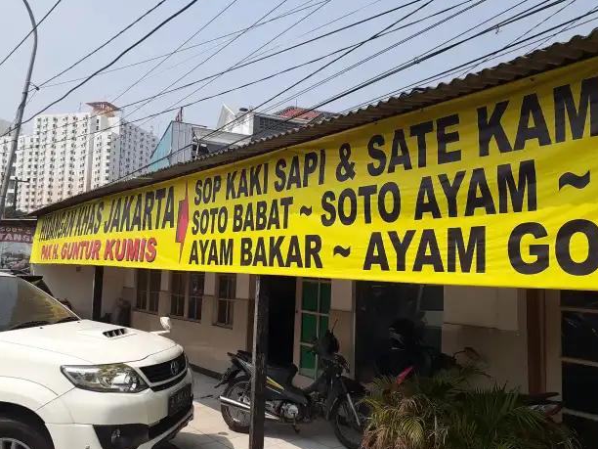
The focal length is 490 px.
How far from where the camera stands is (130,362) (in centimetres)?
386

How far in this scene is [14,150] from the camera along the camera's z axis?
11.9 m

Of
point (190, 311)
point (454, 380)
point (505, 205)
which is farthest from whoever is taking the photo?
point (190, 311)

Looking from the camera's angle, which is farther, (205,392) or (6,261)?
(6,261)

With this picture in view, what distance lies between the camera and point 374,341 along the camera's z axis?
6.30m

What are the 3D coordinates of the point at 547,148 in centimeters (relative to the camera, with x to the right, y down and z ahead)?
(128, -39, 256)

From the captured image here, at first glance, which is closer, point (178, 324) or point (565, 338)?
point (565, 338)

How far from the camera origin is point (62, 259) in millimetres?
8667

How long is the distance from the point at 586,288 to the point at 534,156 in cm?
73

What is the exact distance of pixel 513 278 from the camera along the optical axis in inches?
103

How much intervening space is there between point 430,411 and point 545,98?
2.41 meters

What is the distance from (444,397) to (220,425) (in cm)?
309

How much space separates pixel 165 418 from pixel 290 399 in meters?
1.78

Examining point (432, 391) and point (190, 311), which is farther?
point (190, 311)

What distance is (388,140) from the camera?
3.43m

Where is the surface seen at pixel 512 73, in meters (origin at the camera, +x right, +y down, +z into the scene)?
(1.16, -0.82, 2.71)

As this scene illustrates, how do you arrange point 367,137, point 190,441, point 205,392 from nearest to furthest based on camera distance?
1. point 367,137
2. point 190,441
3. point 205,392

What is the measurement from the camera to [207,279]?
904 cm

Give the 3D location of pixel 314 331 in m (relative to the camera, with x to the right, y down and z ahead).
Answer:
(0.21, 1.52, 7.04)

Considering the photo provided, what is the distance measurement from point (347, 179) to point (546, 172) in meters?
1.45

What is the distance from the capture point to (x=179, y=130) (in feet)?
60.7

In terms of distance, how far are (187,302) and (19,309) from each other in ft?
16.8

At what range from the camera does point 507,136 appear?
2.77m
